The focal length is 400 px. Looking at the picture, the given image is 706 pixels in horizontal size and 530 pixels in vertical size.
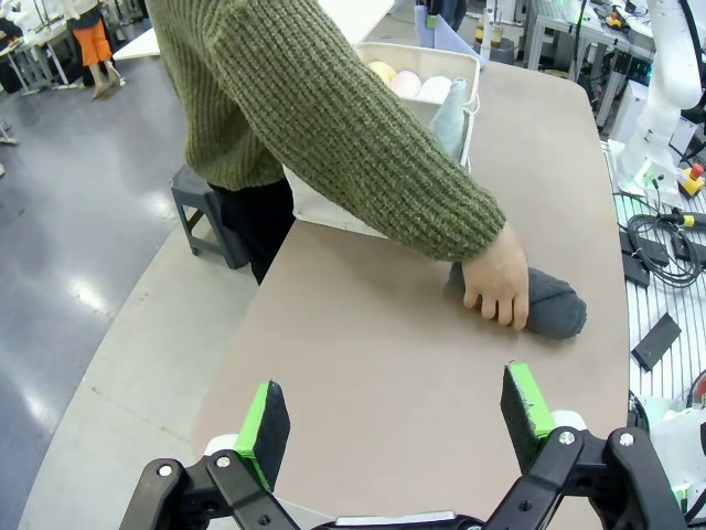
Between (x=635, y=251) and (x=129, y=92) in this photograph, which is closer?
(x=635, y=251)

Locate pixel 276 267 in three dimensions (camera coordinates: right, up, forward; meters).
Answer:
(-0.120, 0.003, 0.636)

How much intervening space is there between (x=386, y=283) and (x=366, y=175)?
0.24 m

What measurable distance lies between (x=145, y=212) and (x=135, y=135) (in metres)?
0.92

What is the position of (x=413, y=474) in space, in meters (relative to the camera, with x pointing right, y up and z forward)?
(0.077, -0.255, 0.450)

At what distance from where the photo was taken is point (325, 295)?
1.981 feet

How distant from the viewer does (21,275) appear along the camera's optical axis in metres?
1.80

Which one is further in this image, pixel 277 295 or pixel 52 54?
pixel 52 54

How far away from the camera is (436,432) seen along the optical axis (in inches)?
18.86

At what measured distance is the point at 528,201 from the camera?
697mm

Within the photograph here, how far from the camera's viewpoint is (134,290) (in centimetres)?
168.4

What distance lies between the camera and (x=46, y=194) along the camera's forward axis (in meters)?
2.20

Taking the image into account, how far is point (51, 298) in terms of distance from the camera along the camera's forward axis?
5.549 ft

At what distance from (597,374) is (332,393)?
0.39m

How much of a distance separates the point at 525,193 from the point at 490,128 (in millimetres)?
210

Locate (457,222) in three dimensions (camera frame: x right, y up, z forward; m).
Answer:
(0.114, 0.050, 0.419)

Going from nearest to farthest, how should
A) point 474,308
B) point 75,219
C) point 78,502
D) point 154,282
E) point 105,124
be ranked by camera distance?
point 474,308, point 78,502, point 154,282, point 75,219, point 105,124

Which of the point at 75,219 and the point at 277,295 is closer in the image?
the point at 277,295

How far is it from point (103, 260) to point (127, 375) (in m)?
0.72

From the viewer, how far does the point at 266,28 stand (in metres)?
0.35

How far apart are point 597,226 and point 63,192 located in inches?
113.82

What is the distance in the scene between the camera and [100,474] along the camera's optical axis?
1194 millimetres

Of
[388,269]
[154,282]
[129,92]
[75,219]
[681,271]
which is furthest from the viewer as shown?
[129,92]
